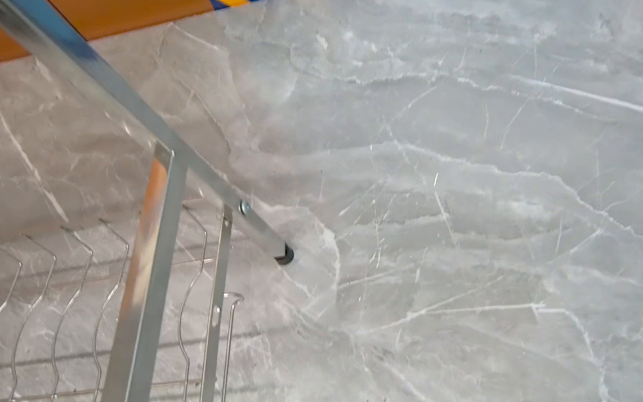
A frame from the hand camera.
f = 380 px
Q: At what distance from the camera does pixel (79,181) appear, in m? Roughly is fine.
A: 0.46 meters
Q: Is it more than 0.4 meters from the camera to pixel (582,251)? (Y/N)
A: N
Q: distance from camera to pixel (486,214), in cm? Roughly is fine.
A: 30 centimeters
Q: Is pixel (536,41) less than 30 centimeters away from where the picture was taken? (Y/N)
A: N
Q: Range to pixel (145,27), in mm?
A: 566 millimeters
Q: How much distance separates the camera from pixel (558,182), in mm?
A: 292 millimeters
